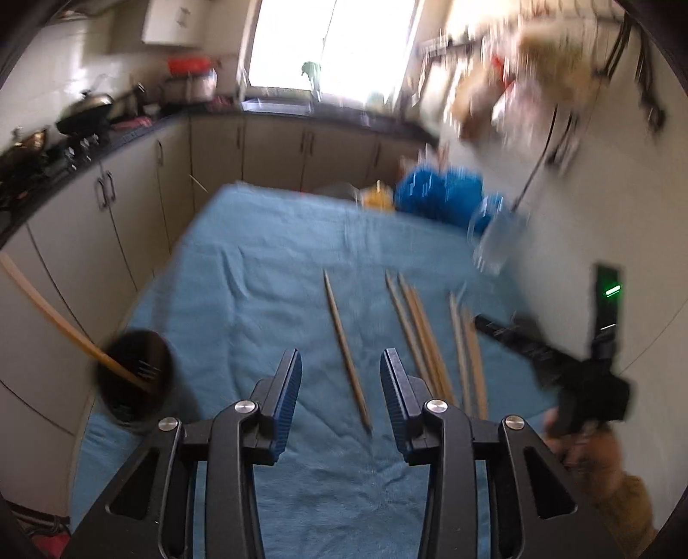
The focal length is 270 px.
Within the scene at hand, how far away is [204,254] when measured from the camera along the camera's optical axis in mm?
381

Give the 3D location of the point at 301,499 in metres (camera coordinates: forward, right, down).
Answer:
(0.183, -0.038, 0.195)

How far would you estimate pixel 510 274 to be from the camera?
55.5 centimetres

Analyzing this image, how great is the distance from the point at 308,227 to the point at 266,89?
1788 millimetres

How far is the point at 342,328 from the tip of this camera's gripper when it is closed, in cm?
21.2

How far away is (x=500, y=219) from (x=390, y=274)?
0.945 feet

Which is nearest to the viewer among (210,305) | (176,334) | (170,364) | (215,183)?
(170,364)

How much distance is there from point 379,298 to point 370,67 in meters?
1.921

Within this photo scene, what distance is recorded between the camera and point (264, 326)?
1.043 feet

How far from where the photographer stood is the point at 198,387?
238 millimetres

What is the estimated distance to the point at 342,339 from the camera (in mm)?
326

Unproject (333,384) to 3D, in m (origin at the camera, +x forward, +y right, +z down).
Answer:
(0.283, -0.010, 0.109)

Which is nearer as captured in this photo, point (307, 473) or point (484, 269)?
point (307, 473)

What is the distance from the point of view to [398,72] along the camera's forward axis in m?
1.404

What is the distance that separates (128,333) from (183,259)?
0.770 feet

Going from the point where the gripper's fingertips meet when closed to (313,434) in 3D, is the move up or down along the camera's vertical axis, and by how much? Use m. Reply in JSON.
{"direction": "down", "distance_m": 0.114}

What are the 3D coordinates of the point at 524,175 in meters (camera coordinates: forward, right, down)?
(0.621, 0.567, -0.348)

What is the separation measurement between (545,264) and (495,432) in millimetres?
704

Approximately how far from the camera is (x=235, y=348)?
11.22 inches

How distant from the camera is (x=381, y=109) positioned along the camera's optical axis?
163.2cm

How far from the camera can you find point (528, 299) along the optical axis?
604mm

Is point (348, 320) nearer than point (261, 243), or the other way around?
point (348, 320)

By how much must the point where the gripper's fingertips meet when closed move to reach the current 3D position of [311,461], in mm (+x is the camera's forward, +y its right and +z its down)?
(84, -29, 134)

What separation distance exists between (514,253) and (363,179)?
1.016m

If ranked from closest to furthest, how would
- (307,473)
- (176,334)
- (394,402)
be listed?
(394,402)
(307,473)
(176,334)

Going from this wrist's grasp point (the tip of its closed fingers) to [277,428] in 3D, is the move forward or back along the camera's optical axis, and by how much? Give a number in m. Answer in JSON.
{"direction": "back", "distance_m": 0.059}

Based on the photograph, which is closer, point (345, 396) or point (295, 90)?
point (345, 396)
